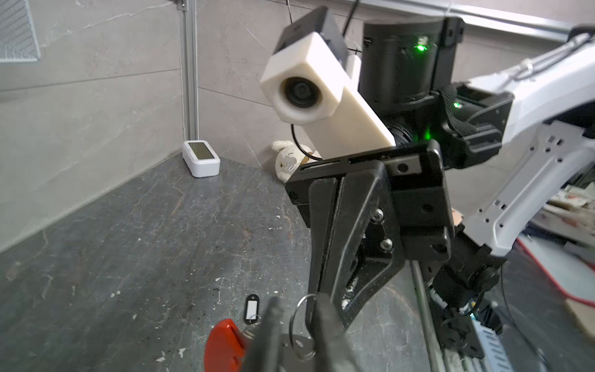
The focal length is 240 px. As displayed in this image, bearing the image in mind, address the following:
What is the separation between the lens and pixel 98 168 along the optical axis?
0.538 m

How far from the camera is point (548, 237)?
708 millimetres

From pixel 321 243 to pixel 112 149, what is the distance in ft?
2.073

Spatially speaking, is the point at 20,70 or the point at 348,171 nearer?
the point at 348,171

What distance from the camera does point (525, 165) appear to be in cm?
34.6

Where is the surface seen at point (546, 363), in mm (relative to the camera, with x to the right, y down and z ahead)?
(420, 279, 413)

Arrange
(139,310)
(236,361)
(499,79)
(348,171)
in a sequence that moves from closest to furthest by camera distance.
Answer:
(236,361), (348,171), (499,79), (139,310)

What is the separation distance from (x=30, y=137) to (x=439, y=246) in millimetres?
617

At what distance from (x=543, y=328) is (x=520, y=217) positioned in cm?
27.7

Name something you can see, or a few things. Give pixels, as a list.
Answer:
- key [252,307]

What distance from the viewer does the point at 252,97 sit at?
2.368 feet

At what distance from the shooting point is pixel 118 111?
0.548 m

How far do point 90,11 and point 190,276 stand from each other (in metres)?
0.500

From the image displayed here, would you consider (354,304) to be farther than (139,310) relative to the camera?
No

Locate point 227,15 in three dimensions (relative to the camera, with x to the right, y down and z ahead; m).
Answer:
(-0.193, -0.440, 0.634)

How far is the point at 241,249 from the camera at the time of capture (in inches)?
19.19

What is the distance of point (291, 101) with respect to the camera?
0.406ft

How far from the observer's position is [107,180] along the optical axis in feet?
1.858
